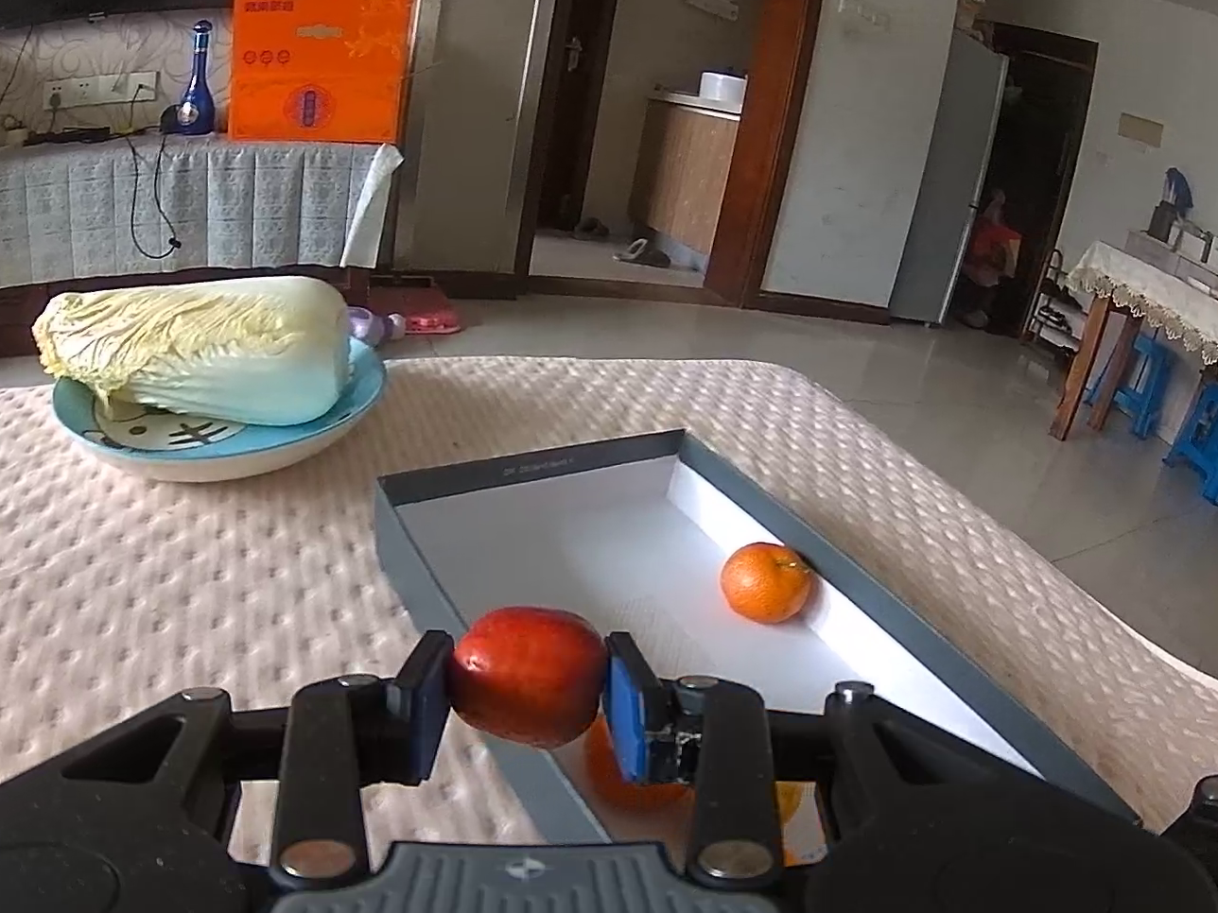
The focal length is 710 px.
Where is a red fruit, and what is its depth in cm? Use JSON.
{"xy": [528, 669], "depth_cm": 12.9}
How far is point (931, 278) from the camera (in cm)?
301.2
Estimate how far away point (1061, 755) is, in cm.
19.9
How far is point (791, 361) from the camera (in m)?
2.290
